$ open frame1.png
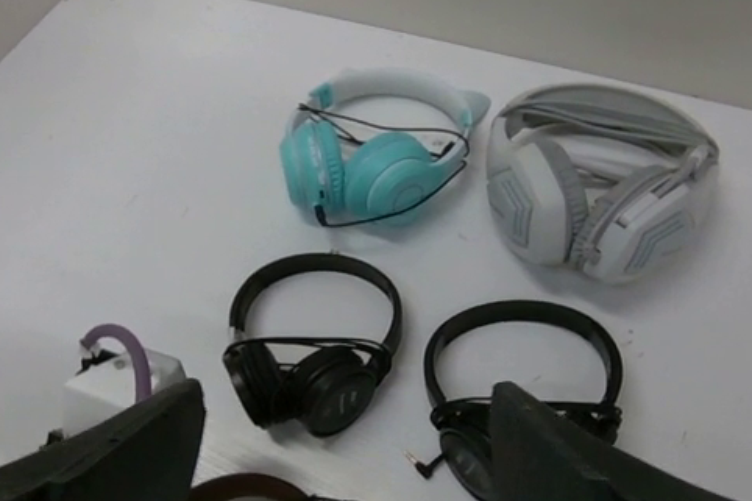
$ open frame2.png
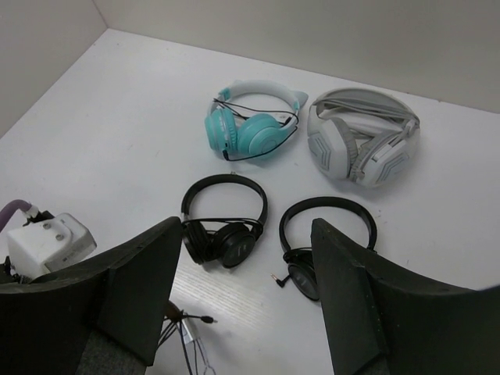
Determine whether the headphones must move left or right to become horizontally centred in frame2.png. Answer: left
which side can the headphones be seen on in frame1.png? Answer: right
